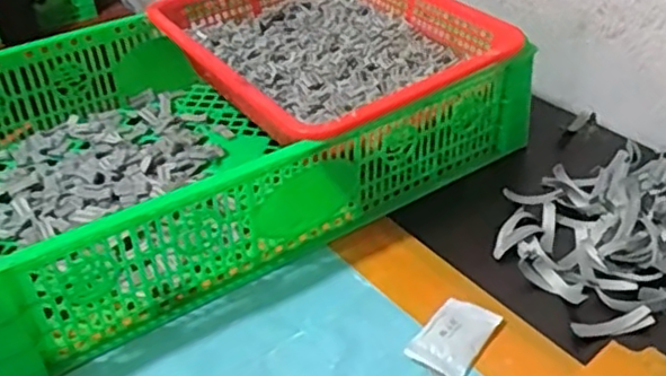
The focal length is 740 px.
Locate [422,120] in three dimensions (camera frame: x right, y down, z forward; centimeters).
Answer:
(7.1, -5.4, 58.3)

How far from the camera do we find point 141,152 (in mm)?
624

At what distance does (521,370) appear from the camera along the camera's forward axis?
46.9cm

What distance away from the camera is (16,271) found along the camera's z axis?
428mm

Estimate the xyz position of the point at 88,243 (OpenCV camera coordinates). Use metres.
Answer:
(-0.144, 0.032, 0.447)

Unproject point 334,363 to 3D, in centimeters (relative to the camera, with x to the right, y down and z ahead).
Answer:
(0.1, 11.2, 48.1)

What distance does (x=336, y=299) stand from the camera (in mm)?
522

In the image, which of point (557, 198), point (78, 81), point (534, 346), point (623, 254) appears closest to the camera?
point (534, 346)

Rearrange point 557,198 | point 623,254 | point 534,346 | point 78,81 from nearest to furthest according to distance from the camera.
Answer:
point 534,346 → point 623,254 → point 557,198 → point 78,81

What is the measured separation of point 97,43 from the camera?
2.241ft

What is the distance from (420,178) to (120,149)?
25.6 centimetres

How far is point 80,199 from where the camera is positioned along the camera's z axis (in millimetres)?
579

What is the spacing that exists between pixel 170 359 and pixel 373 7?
40.7 centimetres

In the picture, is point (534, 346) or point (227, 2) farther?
point (227, 2)

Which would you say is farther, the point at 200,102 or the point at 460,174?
the point at 200,102

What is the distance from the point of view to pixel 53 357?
483mm

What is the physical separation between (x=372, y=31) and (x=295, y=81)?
0.300ft

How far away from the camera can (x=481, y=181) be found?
2.111 feet

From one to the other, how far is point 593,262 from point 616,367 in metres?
0.094

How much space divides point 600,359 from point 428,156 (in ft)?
0.707

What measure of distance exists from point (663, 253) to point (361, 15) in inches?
14.38

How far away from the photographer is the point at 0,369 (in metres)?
0.457

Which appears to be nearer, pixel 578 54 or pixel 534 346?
pixel 534 346
